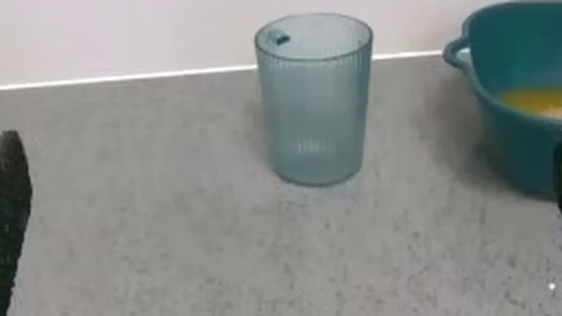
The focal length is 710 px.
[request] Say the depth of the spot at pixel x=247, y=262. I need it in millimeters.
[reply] The camera is 467 mm from the spot at pixel x=247, y=262.
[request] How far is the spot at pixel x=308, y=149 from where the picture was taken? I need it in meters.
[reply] 0.519 m, roughly.
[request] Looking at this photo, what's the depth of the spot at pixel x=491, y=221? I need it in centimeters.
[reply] Around 49.1 cm.
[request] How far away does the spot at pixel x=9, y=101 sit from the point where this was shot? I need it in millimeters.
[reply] It's about 689 mm away.
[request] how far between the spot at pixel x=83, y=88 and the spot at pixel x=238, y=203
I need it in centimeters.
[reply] Roughly 26.7 cm.
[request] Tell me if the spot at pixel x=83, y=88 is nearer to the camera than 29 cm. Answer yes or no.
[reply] no
